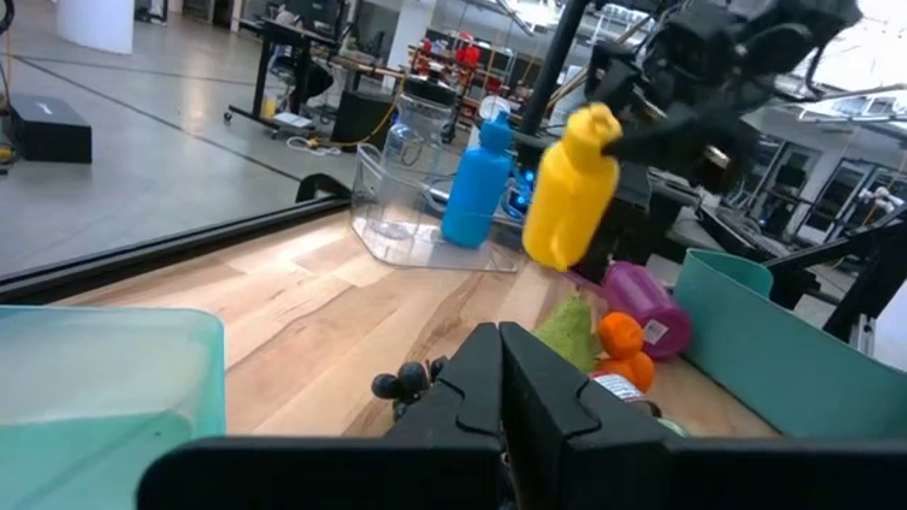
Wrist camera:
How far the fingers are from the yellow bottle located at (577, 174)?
30.3 cm.
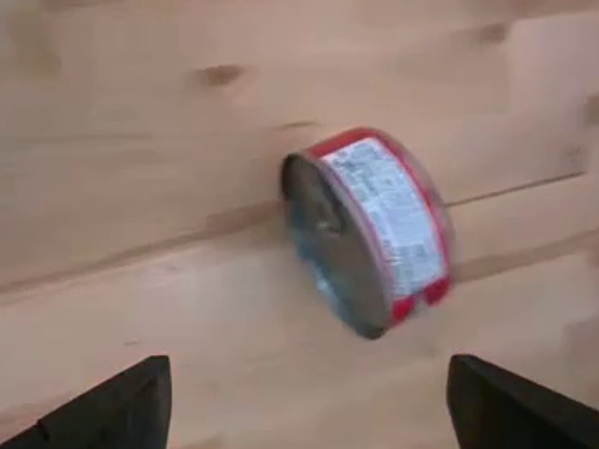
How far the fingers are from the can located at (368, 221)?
9.7 cm.
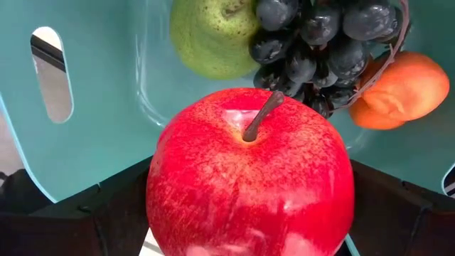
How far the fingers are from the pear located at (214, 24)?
7.3 cm.
